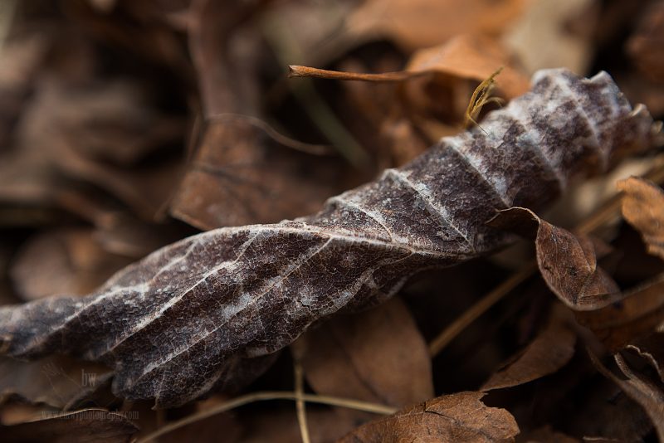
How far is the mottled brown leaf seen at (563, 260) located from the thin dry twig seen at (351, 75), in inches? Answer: 2.2 in
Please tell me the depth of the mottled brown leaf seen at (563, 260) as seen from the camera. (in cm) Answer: 16.6 cm
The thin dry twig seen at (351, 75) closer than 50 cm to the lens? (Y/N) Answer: Y
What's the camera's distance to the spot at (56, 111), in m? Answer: 0.248 m
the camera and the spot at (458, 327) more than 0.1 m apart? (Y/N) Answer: Y
